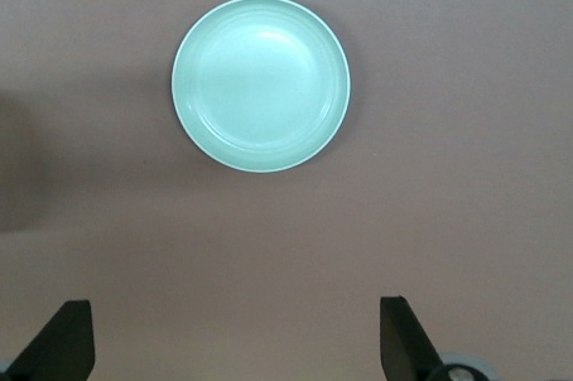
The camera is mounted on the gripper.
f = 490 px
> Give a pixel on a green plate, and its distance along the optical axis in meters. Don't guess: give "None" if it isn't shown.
(259, 83), 0.56 meters
